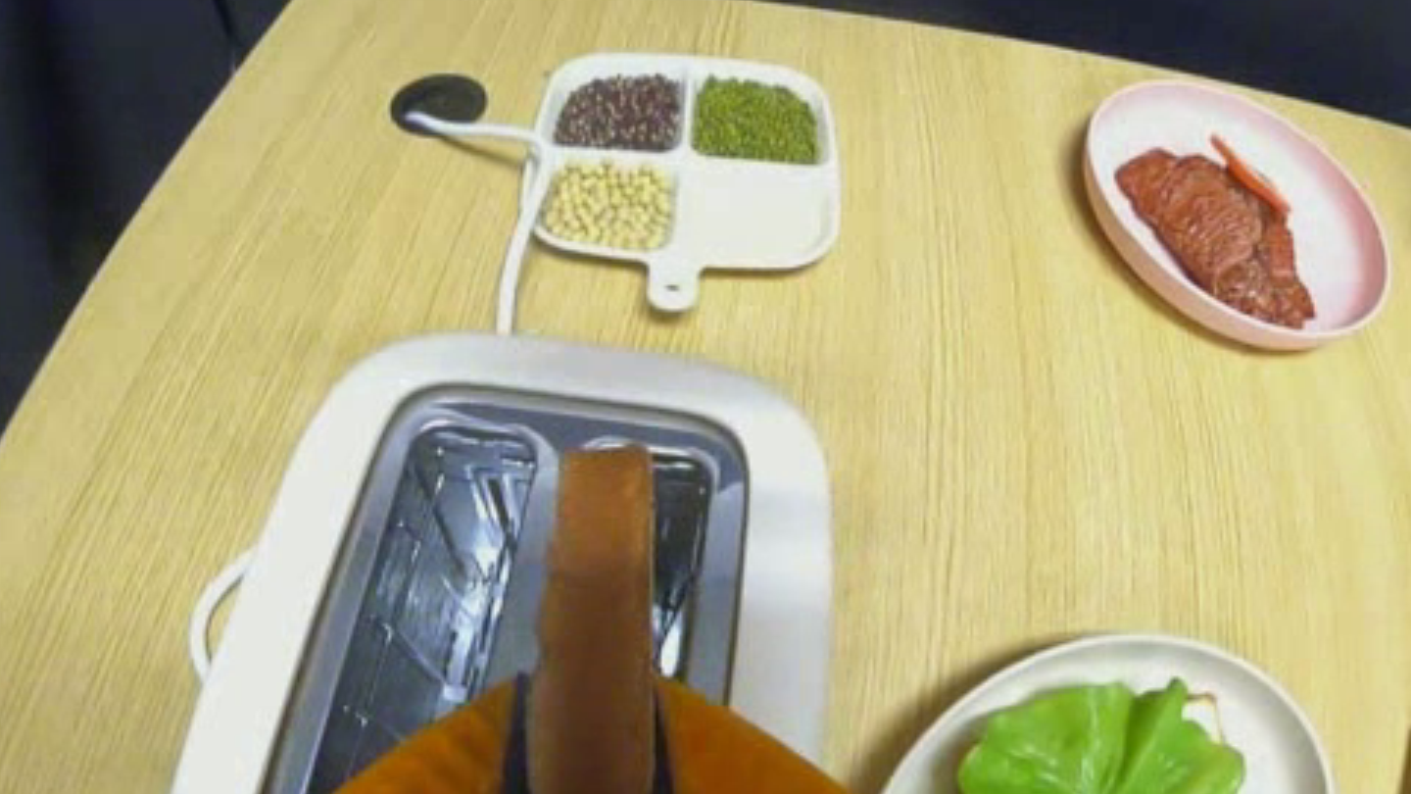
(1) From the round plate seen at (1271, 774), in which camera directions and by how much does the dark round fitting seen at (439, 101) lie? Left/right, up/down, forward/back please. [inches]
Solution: 13.5 inches to the left / 13.2 inches up / 10.7 inches forward
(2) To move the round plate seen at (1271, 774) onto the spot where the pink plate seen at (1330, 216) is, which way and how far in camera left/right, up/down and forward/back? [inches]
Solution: 7.7 inches to the right / 10.5 inches up / 8.2 inches forward
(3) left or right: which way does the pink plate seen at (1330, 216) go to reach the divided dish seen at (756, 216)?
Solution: left
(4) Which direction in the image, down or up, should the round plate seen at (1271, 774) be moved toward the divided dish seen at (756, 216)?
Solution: up
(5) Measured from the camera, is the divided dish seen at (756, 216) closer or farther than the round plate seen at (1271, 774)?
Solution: farther
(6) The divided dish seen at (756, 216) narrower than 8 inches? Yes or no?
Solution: yes
